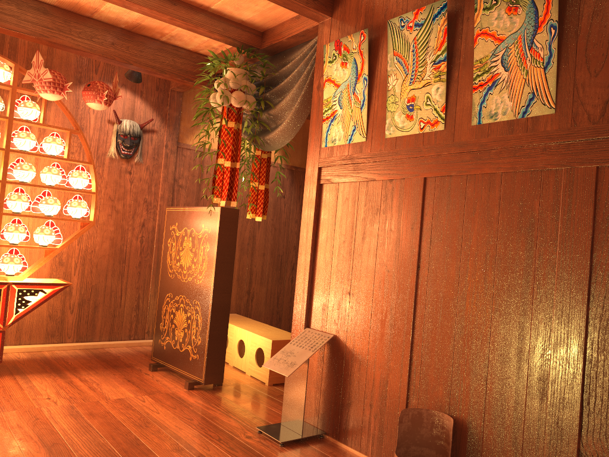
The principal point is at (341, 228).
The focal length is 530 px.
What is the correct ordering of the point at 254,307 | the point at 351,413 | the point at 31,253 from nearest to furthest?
the point at 351,413, the point at 31,253, the point at 254,307

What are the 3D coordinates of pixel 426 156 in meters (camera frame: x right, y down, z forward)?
(0.40, -0.34, 2.50)

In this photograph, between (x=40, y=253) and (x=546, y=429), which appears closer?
(x=546, y=429)

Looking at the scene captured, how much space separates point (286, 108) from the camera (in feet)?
11.7

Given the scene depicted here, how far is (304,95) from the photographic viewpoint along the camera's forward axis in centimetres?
339

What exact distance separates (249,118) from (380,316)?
196 cm

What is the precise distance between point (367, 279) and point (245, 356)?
1.81 m

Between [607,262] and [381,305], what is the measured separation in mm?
1124

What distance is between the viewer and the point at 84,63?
14.8 feet

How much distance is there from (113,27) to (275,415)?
2.99 metres

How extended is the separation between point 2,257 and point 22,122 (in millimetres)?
965

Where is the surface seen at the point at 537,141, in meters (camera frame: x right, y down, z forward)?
(0.77, -0.34, 2.05)

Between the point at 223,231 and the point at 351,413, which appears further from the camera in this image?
the point at 223,231

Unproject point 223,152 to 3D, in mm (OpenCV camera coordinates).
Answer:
(-832, -541, 3724)

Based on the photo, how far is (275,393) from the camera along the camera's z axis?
3653 millimetres

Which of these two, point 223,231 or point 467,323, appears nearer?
point 467,323

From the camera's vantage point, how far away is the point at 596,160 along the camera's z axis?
1.89 meters

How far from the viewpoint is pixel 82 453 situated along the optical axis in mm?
2408

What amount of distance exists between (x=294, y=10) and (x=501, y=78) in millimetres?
1463

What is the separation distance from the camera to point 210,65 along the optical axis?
3676 millimetres

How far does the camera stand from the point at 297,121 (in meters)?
3.49

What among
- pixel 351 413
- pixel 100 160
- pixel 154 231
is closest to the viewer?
pixel 351 413

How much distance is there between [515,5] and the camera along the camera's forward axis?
2138 mm
